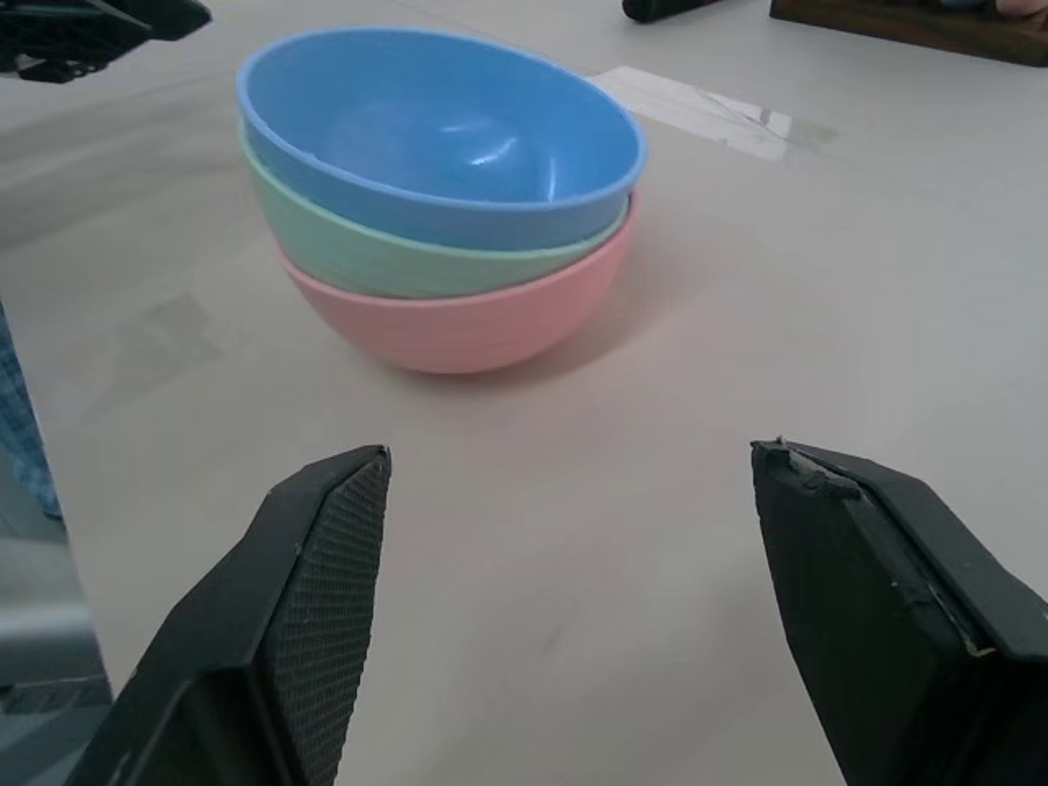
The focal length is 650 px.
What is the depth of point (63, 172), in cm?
39.7
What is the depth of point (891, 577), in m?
0.064
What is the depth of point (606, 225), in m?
0.199
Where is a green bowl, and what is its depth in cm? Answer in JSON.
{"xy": [418, 254], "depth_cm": 17.9}
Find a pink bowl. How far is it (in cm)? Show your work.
Location: (467, 336)
Opposite edges: (330, 324), (615, 274)
Span in the image = √((615 - 330)² + (324 - 274)²) = 289 px
Real span ≈ 9.5 cm
Distance from the camera = focal length × real span / span in the image = 650 × 9.5 / 289 = 21.4 cm
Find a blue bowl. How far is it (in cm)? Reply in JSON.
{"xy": [434, 131], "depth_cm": 26.3}
